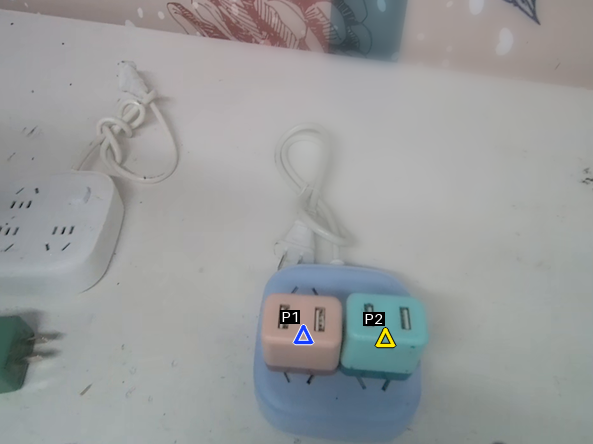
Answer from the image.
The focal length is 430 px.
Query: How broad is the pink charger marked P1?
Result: 4.0 cm
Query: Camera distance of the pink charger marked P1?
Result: 21.2 cm
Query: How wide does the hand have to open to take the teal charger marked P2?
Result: 4.1 cm
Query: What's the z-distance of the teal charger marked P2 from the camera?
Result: 21.2 cm
